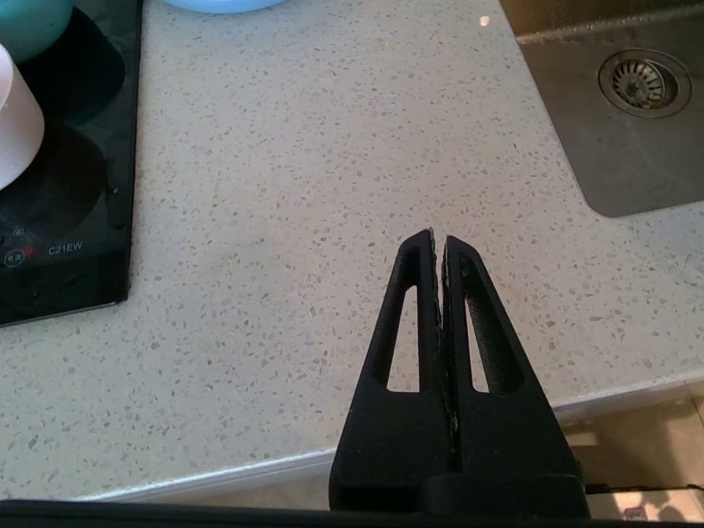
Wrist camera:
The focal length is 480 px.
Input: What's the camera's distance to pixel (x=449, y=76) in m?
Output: 0.338 m or so.
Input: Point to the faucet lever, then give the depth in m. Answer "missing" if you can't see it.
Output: missing
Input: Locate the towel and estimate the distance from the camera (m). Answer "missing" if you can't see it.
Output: missing
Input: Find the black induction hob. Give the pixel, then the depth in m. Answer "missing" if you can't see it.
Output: (x=26, y=241), 0.319 m
